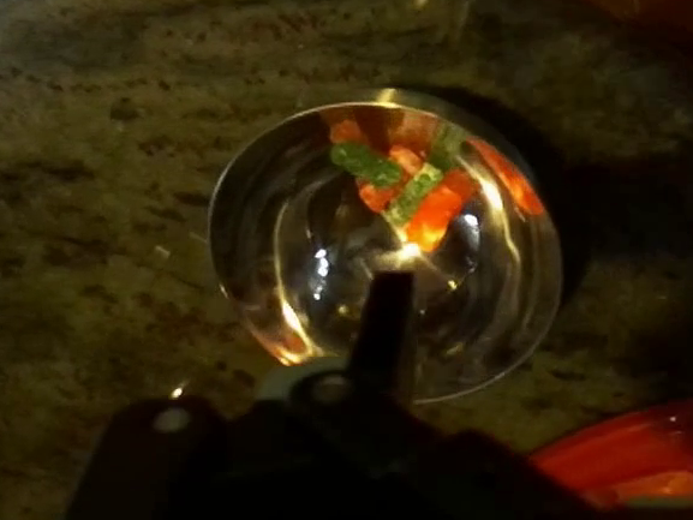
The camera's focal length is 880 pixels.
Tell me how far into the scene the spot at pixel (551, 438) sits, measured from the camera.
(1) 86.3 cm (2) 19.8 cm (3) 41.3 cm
(3) 41.3 cm

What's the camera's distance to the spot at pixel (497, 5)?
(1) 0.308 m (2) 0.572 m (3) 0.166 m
(1) 0.308 m

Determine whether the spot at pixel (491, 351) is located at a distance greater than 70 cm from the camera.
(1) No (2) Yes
(1) No

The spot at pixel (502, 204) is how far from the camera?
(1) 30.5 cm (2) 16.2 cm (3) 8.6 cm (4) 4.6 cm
(1) 30.5 cm

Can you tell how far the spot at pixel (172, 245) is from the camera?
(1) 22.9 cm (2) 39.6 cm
(2) 39.6 cm

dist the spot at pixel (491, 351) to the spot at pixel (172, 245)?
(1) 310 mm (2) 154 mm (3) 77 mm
(2) 154 mm

